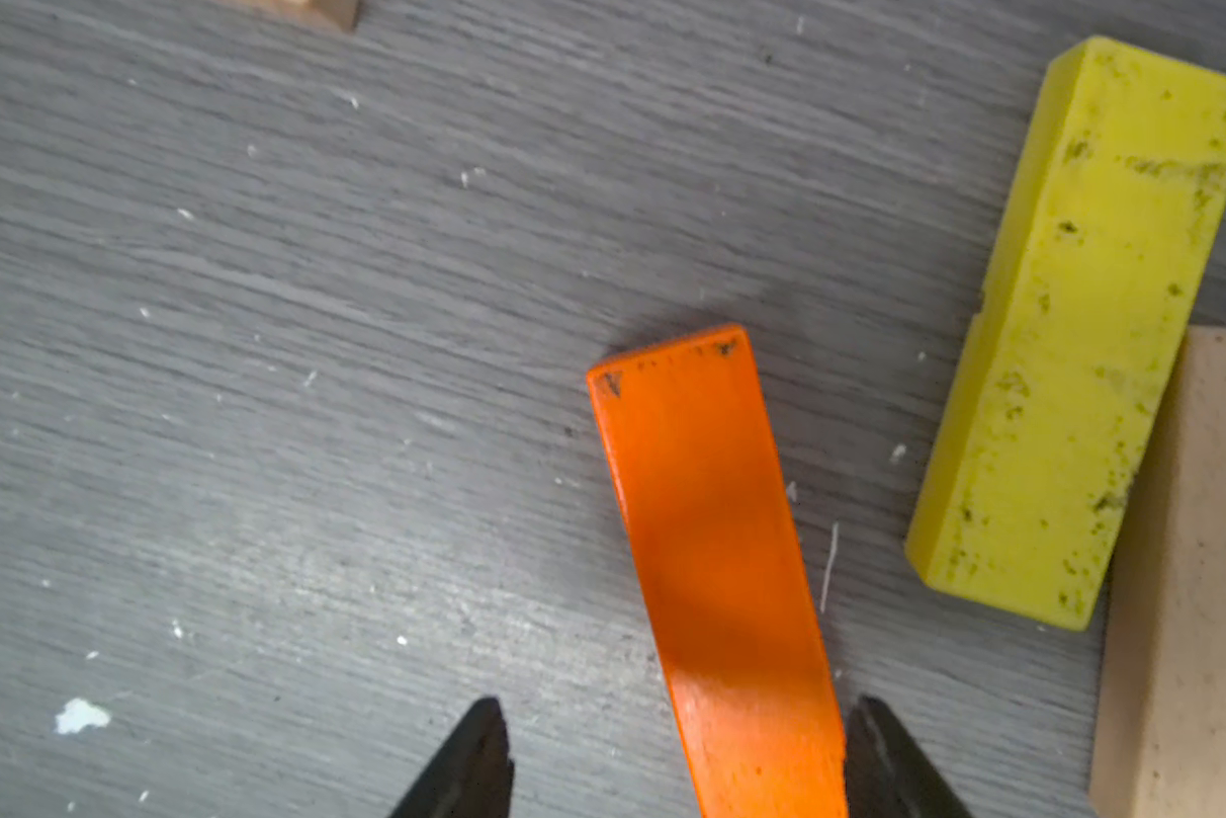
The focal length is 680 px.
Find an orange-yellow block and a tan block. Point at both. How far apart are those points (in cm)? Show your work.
Orange-yellow block: pixel (675, 398), depth ≈ 11.7 cm
Tan block: pixel (1221, 575), depth ≈ 11.7 cm
Difference in the image plane ≈ 9.9 cm
Depth difference = 11.7 - 11.7 = 0.0 cm
Distance = sqrt(difference in the image plane^2 + depth difference^2) = sqrt(9.9^2 + 0.0^2) = 9.9 cm
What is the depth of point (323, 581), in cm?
13.6
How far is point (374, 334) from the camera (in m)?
0.131
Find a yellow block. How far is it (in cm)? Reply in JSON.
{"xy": [1140, 128], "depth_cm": 11.0}
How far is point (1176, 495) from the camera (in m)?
0.116
